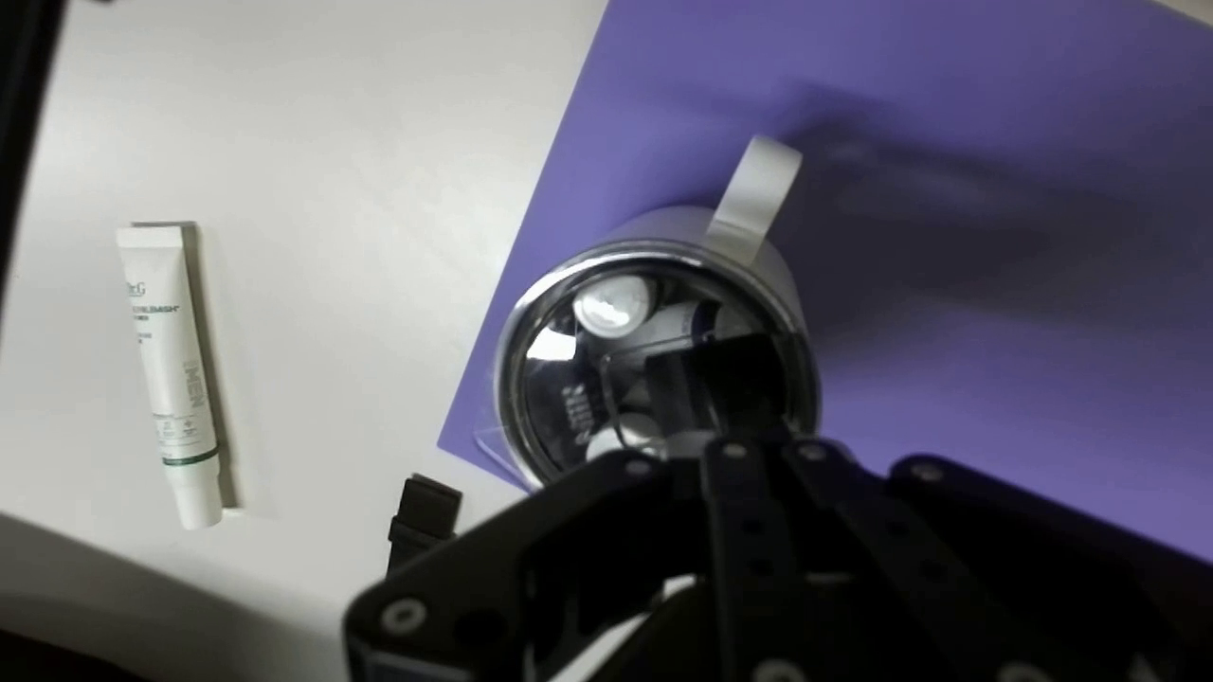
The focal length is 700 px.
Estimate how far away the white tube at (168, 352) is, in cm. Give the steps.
Physical size ≈ 14.3 cm
Edges: (148, 226), (197, 527)
Size in pixels = √((197 − 148)² + (527 − 226)²) = 305 px
Depth = focal length × physical size ÷ size in pixels = 700 × 14.3 ÷ 305 = 32.8 cm
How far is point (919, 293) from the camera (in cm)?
25.3
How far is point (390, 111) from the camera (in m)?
0.276
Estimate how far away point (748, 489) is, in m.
0.114
